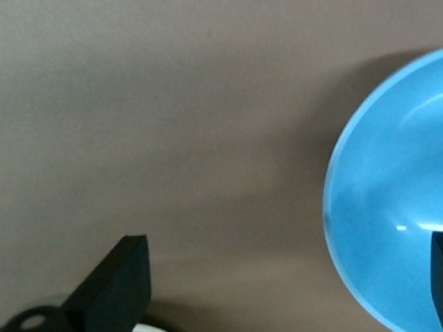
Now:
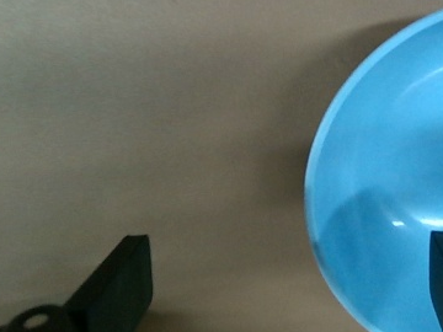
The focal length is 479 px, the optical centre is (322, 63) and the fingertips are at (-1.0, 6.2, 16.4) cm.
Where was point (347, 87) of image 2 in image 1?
[360, 111]
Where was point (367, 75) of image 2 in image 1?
[377, 101]
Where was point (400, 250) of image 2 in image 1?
[403, 251]
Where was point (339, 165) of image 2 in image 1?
[351, 176]
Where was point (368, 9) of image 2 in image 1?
[377, 43]
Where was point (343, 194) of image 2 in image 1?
[354, 202]
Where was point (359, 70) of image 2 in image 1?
[370, 98]
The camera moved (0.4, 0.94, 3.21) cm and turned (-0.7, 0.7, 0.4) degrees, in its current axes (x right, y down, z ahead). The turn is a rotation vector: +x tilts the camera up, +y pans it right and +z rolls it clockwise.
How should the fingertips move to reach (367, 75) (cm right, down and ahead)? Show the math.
Same point in image 1: (377, 101)
Lens distortion: small
With the camera's turn undone = (377, 101) rotated by (0.7, -0.7, -0.4) degrees = (371, 95)
Parallax in y = 95 − 75 = 20 px
Pixels from centre = 95 − 63 = 32 px
Depth = (focal length × move down − pixels from centre × move ahead) / parallax = (479 × 0.94 − 32 × 3.21) / 20 = (450.26 − 102.72) / 20 = 347.54 / 20 = 17.4 cm
Right of the camera = (x − centre x) × depth / focal length = (367 − 322) × 17.4 / 479 = 1.6 cm
Down from the camera = (y − centre y) × depth / focal length = (75 − 63) × 17.4 / 479 = 0.4 cm
Offset = (right, down, depth) − fingertips = (1.6, 0.4, 17.4) − (-1.0, 6.2, 16.4) = (2.6, -5.8, 1.0) cm
Between the fingers? no
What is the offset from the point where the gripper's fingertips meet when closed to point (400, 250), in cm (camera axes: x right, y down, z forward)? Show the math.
Same point in image 1: (403, 251)
Lens distortion: small
With the camera's turn undone = (403, 251) rotated by (0.7, -0.7, -0.4) degrees = (398, 243)
Parallax in y = 243 − 250 = -7 px, too small to triangulate
Estimated depth ≈ 20.0 cm
Right of the camera = (x − centre x) × depth / focal length = (400 − 322) × 20.0 / 479 = 3.3 cm
Down from the camera = (y − centre y) × depth / focal length = (250 − 63) × 20.0 / 479 = 7.8 cm
Offset = (right, down, depth) − fingertips = (3.3, 7.8, 20.0) − (-1.0, 6.2, 16.4) = (4.3, 1.6, 3.6) cm
Between the fingers? no
